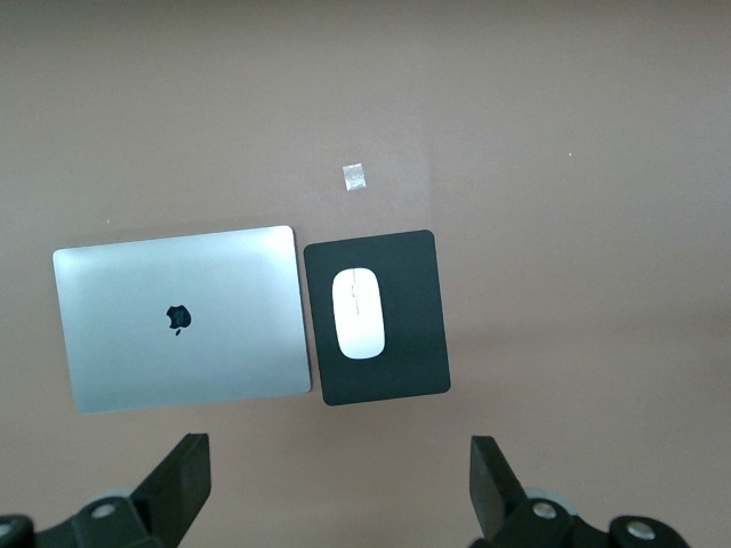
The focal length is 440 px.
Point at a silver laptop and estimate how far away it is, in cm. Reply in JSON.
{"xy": [181, 320], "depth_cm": 54.6}
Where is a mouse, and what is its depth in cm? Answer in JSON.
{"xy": [356, 293], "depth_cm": 54.7}
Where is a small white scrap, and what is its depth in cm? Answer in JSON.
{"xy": [354, 174], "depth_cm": 54.0}
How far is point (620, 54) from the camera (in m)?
0.525
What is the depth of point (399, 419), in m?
0.562
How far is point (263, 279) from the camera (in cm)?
54.2
